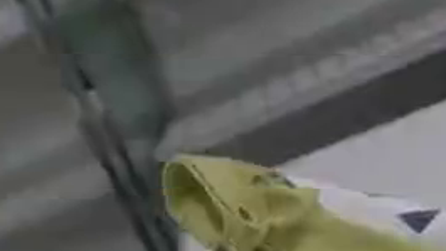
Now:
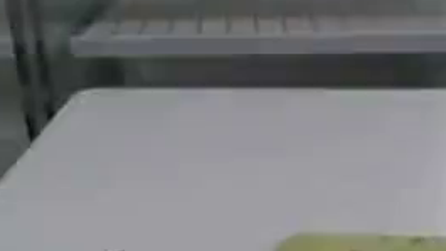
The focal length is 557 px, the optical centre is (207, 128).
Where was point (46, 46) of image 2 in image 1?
[134, 163]
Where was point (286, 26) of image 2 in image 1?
[344, 58]
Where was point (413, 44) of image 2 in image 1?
out of view
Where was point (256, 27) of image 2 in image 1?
[316, 71]
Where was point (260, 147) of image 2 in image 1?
[382, 189]
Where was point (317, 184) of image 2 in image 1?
out of view
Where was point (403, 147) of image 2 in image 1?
out of view
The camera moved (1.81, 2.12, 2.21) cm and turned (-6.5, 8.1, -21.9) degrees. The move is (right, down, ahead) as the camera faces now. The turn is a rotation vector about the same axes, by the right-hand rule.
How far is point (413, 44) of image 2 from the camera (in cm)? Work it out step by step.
Same point in image 1: out of view, so can't triangulate
Depth ≈ 103.0 cm
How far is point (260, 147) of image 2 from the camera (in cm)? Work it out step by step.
Same point in image 1: (382, 189)
Lens distortion: small
Corrected for the turn = (382, 189) rotated by (6.5, -8.1, 21.9) degrees = (277, 170)
Shift in y = 170 - 147 = 23 px
Pixels from centre = 170 - 128 = 42 px
Depth = (focal length · move down - pixels from centre · move ahead) / shift = (557 · 2.12 - 42 · 2.21) / 23 = (1180.84 - 92.82) / 23 = 1088.02 / 23 = 47.3 cm
